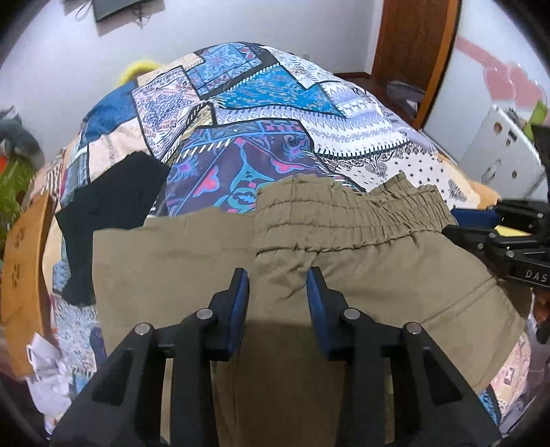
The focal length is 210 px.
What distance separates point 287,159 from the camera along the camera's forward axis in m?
0.252

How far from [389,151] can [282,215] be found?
0.307 meters

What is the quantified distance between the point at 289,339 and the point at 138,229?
13.3cm

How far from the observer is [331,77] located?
0.420 m

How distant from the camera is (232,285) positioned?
0.100m

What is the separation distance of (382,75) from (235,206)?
2.368 m

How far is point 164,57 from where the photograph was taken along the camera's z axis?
86.6 centimetres

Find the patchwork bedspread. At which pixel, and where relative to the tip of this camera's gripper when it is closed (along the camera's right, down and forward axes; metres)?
[275,89], offset (-0.001, -0.294, 0.228)

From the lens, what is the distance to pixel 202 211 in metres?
0.155

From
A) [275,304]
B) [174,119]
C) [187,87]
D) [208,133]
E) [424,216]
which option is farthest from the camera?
[187,87]

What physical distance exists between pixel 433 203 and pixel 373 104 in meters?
0.366

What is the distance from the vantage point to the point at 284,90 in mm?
364

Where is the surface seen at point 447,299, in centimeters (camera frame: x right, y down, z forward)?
(11.4, 5.2, 10.0)

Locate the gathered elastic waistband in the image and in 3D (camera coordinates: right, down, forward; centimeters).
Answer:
(347, 217), at (4.8, -0.3, 13.8)

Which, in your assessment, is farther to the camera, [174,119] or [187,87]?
[187,87]

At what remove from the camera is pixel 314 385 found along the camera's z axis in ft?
0.264

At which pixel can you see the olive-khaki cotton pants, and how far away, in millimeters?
(344,275), 119 millimeters

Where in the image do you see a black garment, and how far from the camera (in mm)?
[103,203], 293 mm

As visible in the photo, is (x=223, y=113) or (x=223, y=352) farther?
(x=223, y=113)

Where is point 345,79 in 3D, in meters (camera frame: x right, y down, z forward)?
(0.724, -1.482, 1.750)

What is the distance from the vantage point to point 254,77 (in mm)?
455
